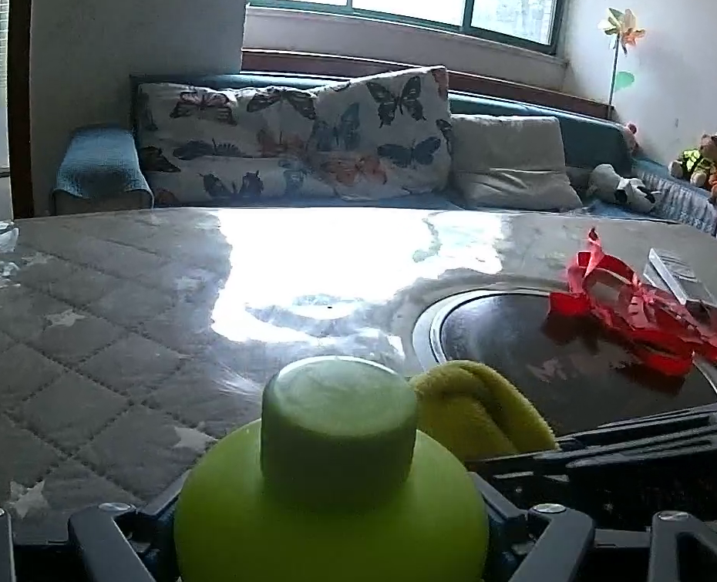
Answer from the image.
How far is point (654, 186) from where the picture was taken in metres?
2.38 meters

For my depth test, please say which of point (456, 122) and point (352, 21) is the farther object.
Point (352, 21)

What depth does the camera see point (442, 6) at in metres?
2.78 meters

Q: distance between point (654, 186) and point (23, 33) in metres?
2.62 meters

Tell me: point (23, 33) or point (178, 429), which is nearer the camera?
Point (178, 429)

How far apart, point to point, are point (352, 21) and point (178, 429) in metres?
2.68 meters

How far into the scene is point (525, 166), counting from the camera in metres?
2.19 meters

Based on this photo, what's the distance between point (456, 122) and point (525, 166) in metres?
0.33 meters

